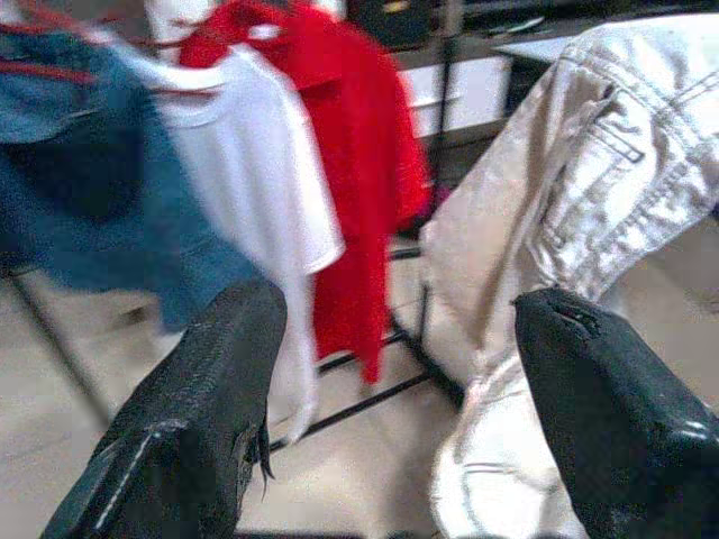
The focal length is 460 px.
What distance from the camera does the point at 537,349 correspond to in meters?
0.090

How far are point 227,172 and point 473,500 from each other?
0.458m

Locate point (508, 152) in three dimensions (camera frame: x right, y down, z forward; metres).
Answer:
(0.127, -0.103, 0.401)

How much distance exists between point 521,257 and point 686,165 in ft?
0.426

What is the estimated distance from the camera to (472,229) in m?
0.440

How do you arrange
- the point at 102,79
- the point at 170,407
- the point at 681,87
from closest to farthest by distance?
the point at 170,407 < the point at 681,87 < the point at 102,79

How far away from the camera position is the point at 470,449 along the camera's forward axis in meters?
0.358

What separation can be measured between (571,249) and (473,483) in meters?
0.196

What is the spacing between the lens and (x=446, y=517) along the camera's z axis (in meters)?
0.341

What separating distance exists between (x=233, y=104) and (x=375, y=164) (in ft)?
0.641

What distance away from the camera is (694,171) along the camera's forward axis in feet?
0.977

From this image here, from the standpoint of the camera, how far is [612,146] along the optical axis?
317mm

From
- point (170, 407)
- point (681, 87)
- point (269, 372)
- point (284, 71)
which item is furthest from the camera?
point (284, 71)

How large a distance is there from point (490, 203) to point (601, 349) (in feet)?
1.195

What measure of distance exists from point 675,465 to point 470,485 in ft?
1.098

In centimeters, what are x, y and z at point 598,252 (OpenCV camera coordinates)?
(17.1, -1.3, 33.3)

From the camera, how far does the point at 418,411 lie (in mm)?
995

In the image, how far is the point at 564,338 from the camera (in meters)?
0.079

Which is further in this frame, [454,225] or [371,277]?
[371,277]

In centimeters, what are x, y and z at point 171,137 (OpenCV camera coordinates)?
(-19.7, -13.5, 46.6)

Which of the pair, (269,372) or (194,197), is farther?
(194,197)

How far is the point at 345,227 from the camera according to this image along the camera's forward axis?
2.227 feet
